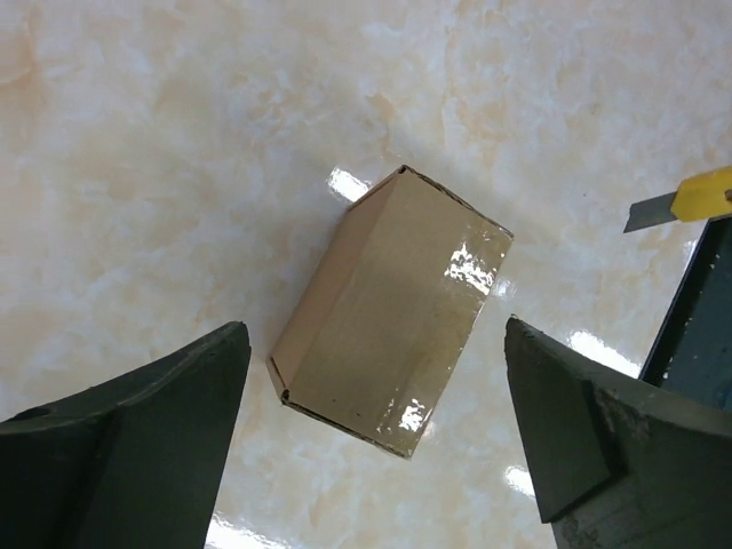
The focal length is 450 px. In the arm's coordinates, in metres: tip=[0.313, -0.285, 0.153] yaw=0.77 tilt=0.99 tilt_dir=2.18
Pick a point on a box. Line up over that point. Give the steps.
Box: pixel (367, 351)
Where the gripper would land: (356, 330)
Gap right in the image ≈ 0.004 m
Gap up in the image ≈ -0.008 m
Image right, in the arm's axes = (cos(yaw), sin(yaw)) = (cos(0.77), sin(0.77)) = (0.718, 0.696)
Image up, in the arm's axes = (-sin(yaw), cos(yaw)) = (-0.696, 0.718)
Move = gap right × image right + gap up × image up = 0.004 × (0.718, 0.696) + (-0.008) × (-0.696, 0.718) = (0.008, -0.003) m
Target = tip + move = (0.313, -0.285) + (0.008, -0.003) = (0.321, -0.288) m
Length of the move = √(0.008² + (-0.003)²) = 0.009 m
Lined up before moving (within 0.02 m)? 0.009 < 0.02, so yes
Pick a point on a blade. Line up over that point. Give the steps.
Blade: pixel (652, 212)
Where the gripper would land: (356, 330)
Gap right in the image ≈ 0.122 m
Gap up in the image ≈ 0.049 m
Image right, in the arm's axes = (cos(yaw), sin(yaw)) = (cos(0.77), sin(0.77)) = (0.718, 0.696)
Image up, in the arm's axes = (-sin(yaw), cos(yaw)) = (-0.696, 0.718)
Move = gap right × image right + gap up × image up = 0.122 × (0.718, 0.696) + 0.049 × (-0.696, 0.718) = (0.053, 0.120) m
Target = tip + move = (0.313, -0.285) + (0.053, 0.120) = (0.366, -0.165) m
Length of the move = √(0.053² + 0.120²) = 0.131 m
Lined up before moving (within 0.02 m)? 0.131 ≥ 0.02, so no
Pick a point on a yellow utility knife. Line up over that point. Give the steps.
Yellow utility knife: pixel (702, 197)
Where the gripper would land: (356, 330)
Gap right in the image ≈ 0.129 m
Gap up in the image ≈ 0.053 m
Image right, in the arm's axes = (cos(yaw), sin(yaw)) = (cos(0.77), sin(0.77)) = (0.718, 0.696)
Image up, in the arm's axes = (-sin(yaw), cos(yaw)) = (-0.696, 0.718)
Move = gap right × image right + gap up × image up = 0.129 × (0.718, 0.696) + 0.053 × (-0.696, 0.718) = (0.056, 0.128) m
Target = tip + move = (0.313, -0.285) + (0.056, 0.128) = (0.369, -0.157) m
Length of the move = √(0.056² + 0.128²) = 0.140 m
Lined up before moving (within 0.02 m)? 0.140 ≥ 0.02, so no
